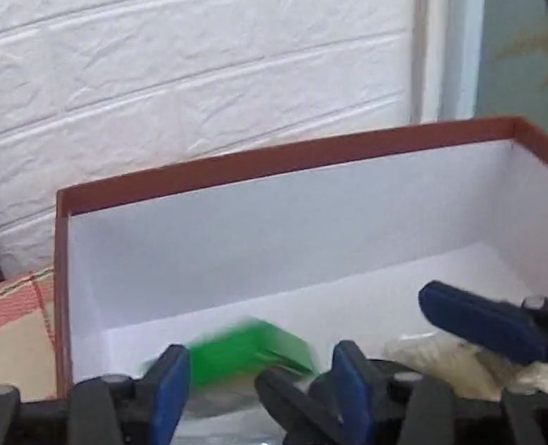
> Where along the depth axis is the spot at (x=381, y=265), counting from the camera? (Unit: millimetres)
about 350 millimetres
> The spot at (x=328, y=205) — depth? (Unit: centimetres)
about 30.4 centimetres
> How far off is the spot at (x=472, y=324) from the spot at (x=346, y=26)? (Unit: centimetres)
about 40.6 centimetres
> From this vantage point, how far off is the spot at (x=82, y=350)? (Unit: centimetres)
about 20.9 centimetres
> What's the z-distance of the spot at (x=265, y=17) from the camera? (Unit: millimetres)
about 447 millimetres
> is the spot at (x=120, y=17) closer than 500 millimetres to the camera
yes
